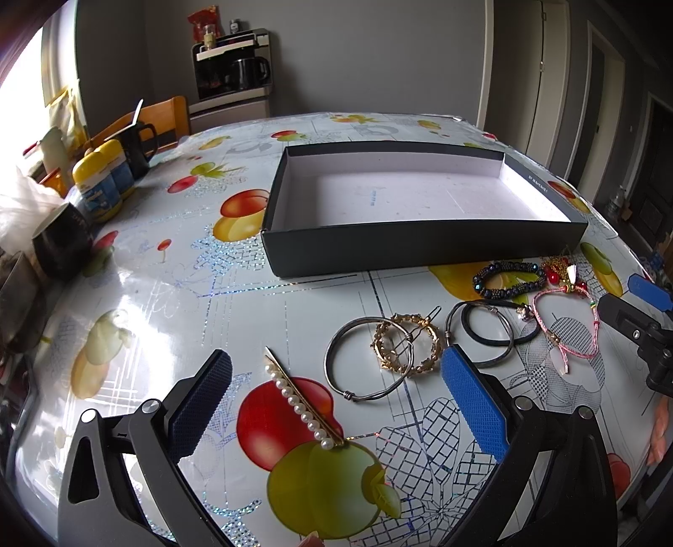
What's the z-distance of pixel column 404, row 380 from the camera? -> The depth is 12.5 centimetres.
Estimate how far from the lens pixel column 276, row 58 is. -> 95.4 centimetres, roughly.
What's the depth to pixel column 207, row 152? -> The depth is 41.4 centimetres.
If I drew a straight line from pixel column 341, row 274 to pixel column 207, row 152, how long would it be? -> I get 42.0 centimetres.
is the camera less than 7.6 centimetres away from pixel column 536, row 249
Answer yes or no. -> No.
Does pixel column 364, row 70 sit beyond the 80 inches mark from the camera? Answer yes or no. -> No.
